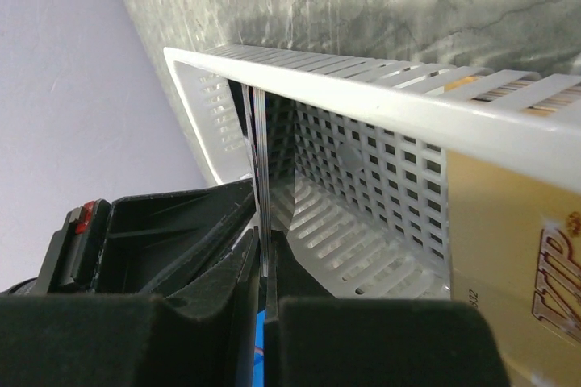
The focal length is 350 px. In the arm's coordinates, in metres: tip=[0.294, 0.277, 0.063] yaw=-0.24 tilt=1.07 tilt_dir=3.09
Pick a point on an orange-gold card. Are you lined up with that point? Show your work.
Orange-gold card: at (533, 233)
Going straight down, the gripper lands at: (350, 193)
Offset right in the image ≈ 0.056 m
Offset up in the image ≈ 0.072 m (as if seen from straight overhead; perspective puts the point's pixel below the landing spot)
Image right, in the arm's axes = (cos(yaw), sin(yaw)) = (cos(-0.24), sin(-0.24)) = (0.971, -0.238)
Image up, in the arm's axes = (-sin(yaw), cos(yaw)) = (0.238, 0.971)
Move = offset right * image right + offset up * image up = 0.056 * (0.971, -0.238) + 0.072 * (0.238, 0.971) = (0.072, 0.057) m
Goal = tip + move = (0.294, 0.277) + (0.072, 0.057) = (0.366, 0.334) m
Length of the move = sqrt(0.072^2 + 0.057^2) = 0.092 m
Lined up (within 0.02 m)? 0.092 >= 0.02, so no
